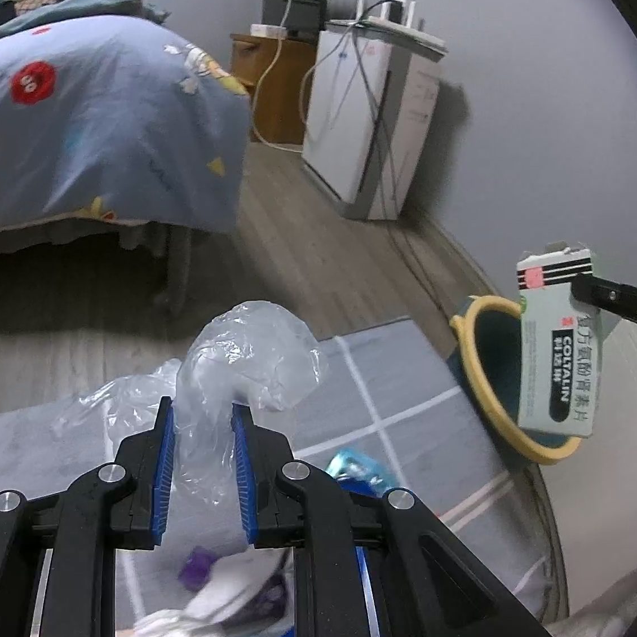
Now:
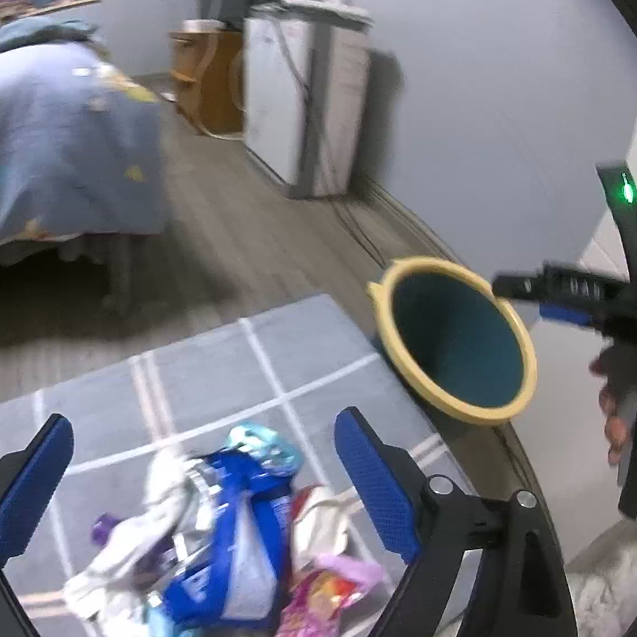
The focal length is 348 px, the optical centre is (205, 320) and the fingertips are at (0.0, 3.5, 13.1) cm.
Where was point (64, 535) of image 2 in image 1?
[133, 568]
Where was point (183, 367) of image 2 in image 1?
[282, 383]
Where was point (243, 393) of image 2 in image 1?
[342, 416]
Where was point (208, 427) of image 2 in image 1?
[309, 450]
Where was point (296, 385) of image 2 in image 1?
[391, 413]
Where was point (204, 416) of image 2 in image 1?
[305, 438]
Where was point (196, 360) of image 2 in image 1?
[296, 376]
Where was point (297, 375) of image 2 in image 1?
[391, 402]
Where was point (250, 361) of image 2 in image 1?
[347, 382]
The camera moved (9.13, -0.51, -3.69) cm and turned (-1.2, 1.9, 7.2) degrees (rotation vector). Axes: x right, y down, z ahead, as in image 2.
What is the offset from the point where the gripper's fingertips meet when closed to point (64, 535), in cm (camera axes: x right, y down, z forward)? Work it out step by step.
Match in image 1: (133, 568)
Lens distortion: too large to triangulate
Estimated depth ≈ 25.1 cm
Right of the camera ≈ -12.7 cm
Down from the camera ≈ 19.3 cm
From the fingertips = (right, down, depth) − fingertips = (-12.7, 19.3, 25.1) − (0.0, 3.5, 13.1) = (-12.7, 15.8, 12.0) cm
Would the fingertips close on that exact spot? no
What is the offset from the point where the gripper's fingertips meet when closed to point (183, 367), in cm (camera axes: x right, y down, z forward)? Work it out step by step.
Match in image 1: (282, 383)
Lens distortion: small
Without the rotation = (282, 383) rotated by (1.2, -1.9, -7.2) degrees = (277, 366)
Disparity in x = 277 − 183 = 94 px
Pixels from centre = 277 − 205 = 72 px
Depth = (focal length × move right − pixels from centre × move ahead) / disparity = (348 × 9.13 − 72 × (-3.69)) / 94 = (3177.24 − (-265.68)) / 94 = 3442.92 / 94 = 36.6 cm
Right of the camera = (x − centre x) × depth / focal length = (183 − 205) × 36.6 / 348 = -2.3 cm
Down from the camera = (y − centre y) × depth / focal length = (367 − 320) × 36.6 / 348 = 4.9 cm
From the fingertips = (right, down, depth) − fingertips = (-2.3, 4.9, 36.6) − (0.0, 3.5, 13.1) = (-2.3, 1.4, 23.5) cm
Would the fingertips close on that exact spot? no
